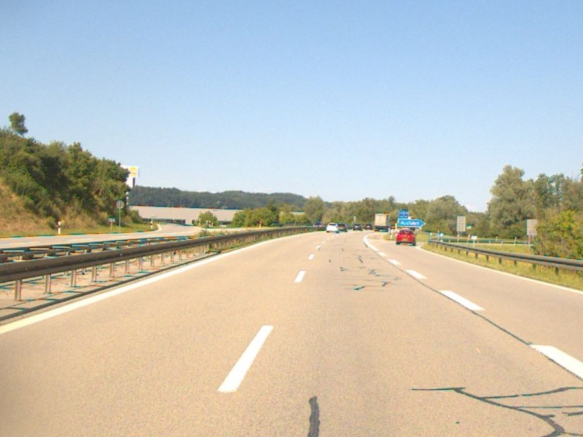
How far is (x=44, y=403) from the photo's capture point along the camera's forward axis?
29.3ft

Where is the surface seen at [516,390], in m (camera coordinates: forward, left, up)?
(9.80, -2.13, -1.55)

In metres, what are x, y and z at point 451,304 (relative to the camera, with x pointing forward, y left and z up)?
(20.85, -3.21, -1.64)

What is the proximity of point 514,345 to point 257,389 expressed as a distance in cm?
495

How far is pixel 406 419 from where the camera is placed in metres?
8.41

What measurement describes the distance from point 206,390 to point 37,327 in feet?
20.0

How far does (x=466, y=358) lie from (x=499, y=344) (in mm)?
1456

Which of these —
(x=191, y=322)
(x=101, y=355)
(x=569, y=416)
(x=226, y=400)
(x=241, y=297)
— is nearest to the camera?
(x=569, y=416)

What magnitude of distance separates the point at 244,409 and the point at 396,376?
7.74 ft

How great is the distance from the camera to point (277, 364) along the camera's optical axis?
1146 cm

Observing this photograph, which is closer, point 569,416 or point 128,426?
point 128,426

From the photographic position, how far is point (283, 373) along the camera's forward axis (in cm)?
1072

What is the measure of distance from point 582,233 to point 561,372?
6265cm

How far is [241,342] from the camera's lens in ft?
43.9

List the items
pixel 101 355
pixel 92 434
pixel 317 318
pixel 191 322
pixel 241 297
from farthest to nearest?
pixel 241 297
pixel 317 318
pixel 191 322
pixel 101 355
pixel 92 434

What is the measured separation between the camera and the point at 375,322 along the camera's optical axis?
1649 centimetres

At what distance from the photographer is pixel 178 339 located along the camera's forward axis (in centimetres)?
1377

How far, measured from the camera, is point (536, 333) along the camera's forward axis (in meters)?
15.2

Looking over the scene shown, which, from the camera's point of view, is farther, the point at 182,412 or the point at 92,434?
the point at 182,412

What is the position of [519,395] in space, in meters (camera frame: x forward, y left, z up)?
(9.48, -2.09, -1.55)

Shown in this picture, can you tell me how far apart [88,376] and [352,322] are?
22.2 ft

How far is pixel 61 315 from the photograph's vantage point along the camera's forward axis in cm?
1702
